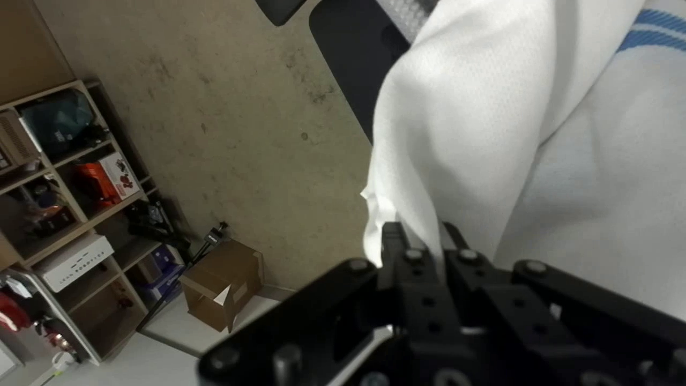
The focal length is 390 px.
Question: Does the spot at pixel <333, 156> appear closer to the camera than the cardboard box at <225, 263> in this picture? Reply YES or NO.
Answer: YES

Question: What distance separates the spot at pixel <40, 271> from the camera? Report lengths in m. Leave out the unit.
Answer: 1.89

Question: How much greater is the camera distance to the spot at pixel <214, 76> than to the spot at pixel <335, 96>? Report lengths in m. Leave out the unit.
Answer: 0.26

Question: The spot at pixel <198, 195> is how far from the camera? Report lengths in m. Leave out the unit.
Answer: 2.22

